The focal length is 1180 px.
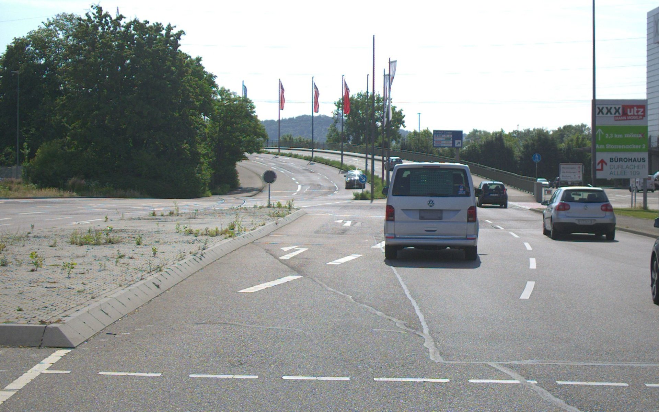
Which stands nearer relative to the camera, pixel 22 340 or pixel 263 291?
pixel 22 340

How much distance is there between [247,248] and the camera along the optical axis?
25.1 m

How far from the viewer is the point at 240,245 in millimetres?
24968

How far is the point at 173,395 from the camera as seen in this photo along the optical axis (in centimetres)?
839

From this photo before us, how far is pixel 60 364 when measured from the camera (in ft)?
31.1

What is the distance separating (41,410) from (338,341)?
155 inches

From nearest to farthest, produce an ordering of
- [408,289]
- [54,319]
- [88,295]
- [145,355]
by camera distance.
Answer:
[145,355] → [54,319] → [88,295] → [408,289]

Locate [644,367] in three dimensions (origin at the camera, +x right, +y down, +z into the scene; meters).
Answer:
(2.69, 1.39, 9.99)

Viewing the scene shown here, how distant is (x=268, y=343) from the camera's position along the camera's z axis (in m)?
10.9

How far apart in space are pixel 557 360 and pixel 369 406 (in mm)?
2896

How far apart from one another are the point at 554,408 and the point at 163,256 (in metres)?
12.9

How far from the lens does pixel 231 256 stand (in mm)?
22681

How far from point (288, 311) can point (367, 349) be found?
3.14 meters

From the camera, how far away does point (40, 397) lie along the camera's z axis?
8.10 metres

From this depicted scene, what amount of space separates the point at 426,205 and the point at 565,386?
13375 millimetres

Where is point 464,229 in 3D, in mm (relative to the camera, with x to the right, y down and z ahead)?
(2585, 517, 22113)

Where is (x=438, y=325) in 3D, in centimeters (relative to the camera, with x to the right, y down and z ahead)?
(118, 131, 1253)

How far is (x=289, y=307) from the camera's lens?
46.6ft

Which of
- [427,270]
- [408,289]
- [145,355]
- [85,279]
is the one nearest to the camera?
[145,355]

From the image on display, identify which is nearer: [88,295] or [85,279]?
[88,295]

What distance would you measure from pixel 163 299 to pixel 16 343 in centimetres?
430

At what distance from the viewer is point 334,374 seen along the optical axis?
937 cm

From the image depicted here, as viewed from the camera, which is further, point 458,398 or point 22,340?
point 22,340
